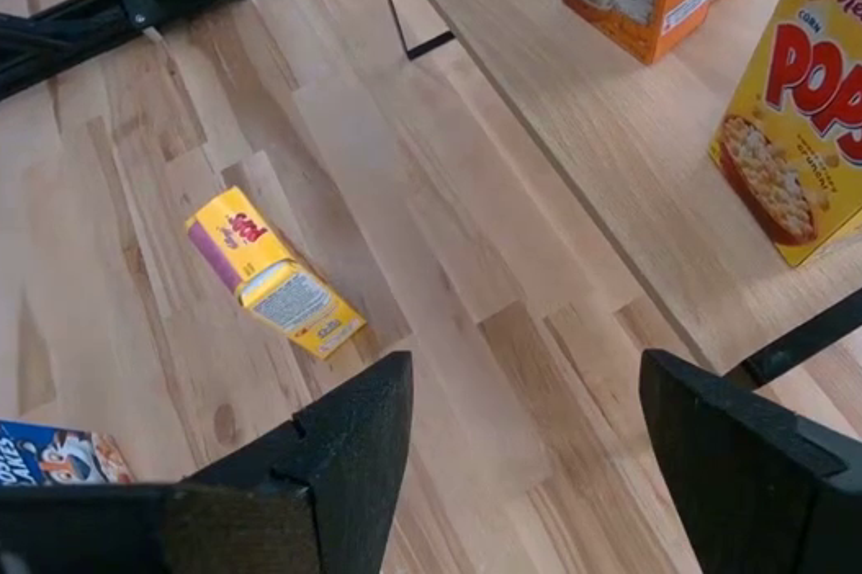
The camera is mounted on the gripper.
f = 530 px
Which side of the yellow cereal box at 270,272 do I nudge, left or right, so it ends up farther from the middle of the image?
right
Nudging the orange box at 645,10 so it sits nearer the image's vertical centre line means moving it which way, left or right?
left
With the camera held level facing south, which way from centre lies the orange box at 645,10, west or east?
west
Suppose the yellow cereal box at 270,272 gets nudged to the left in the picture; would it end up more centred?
no
